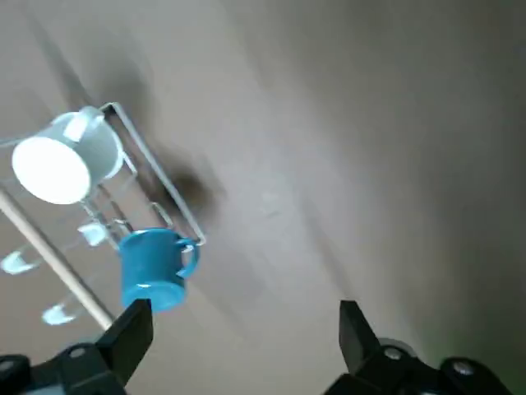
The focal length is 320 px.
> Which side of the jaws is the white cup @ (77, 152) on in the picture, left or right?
left
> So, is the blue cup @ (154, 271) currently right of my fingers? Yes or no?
no
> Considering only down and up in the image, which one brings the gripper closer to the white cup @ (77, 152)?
up
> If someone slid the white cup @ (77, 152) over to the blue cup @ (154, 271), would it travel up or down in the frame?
down
